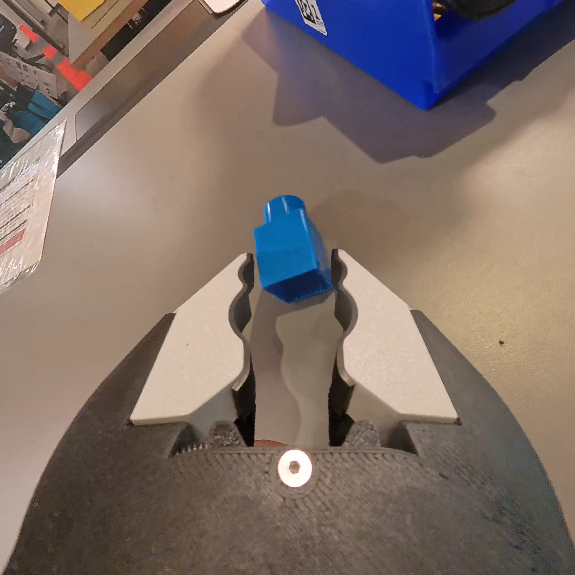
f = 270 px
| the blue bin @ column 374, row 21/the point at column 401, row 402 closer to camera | The point at column 401, row 402. |
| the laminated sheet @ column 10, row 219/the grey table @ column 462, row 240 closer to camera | The grey table. |
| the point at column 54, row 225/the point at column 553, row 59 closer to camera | The point at column 553, row 59. |
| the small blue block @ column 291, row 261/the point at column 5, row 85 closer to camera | The small blue block @ column 291, row 261. |
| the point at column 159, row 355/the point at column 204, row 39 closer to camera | The point at column 159, row 355. |
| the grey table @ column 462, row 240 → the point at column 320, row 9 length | 19.5 centimetres. |
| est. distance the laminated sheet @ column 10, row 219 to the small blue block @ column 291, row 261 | 49.8 centimetres. |
